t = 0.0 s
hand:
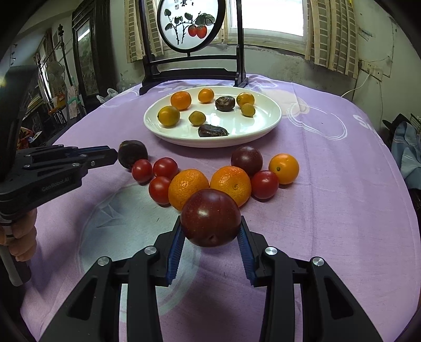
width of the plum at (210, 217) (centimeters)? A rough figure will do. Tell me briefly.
Roughly 4 cm.
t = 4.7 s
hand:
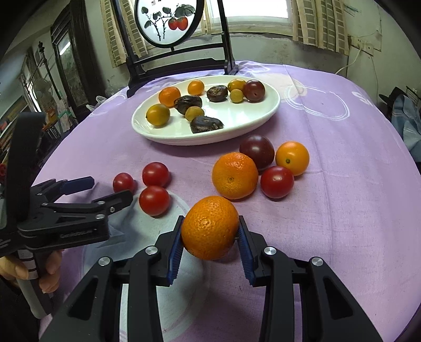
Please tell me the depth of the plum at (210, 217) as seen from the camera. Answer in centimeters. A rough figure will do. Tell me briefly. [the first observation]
10 cm from the camera.
